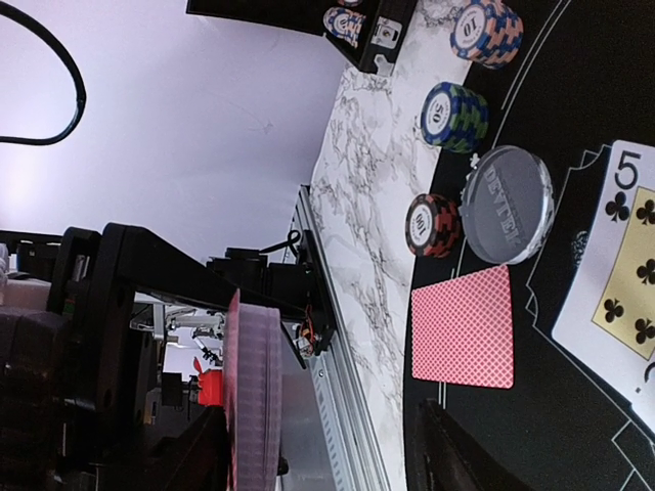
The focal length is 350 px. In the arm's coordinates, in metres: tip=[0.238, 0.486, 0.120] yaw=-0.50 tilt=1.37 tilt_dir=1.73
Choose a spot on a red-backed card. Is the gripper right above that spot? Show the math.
Red-backed card: at (463, 345)
Where the gripper would land: (322, 421)
Error right in the picture ≈ -0.058 m, after correcting for the viewing angle (in raw pixels, the point is right of the landing spot)
Error up in the picture ≈ 0.032 m
Picture right, in the arm's axes = (cos(yaw), sin(yaw)) = (cos(-0.50), sin(-0.50)) = (0.878, -0.479)
Picture up, in the arm's axes = (-sin(yaw), cos(yaw)) = (0.479, 0.878)
Move = error right × picture right + error up × picture up = -0.058 × (0.878, -0.479) + 0.032 × (0.479, 0.878) = (-0.036, 0.056) m
Target = tip + move = (0.238, 0.486) + (-0.036, 0.056) = (0.202, 0.542) m
Length of the move = √((-0.036)² + 0.056²) = 0.067 m
Lined up (within 0.02 m)? 0.067 ≥ 0.02, so no
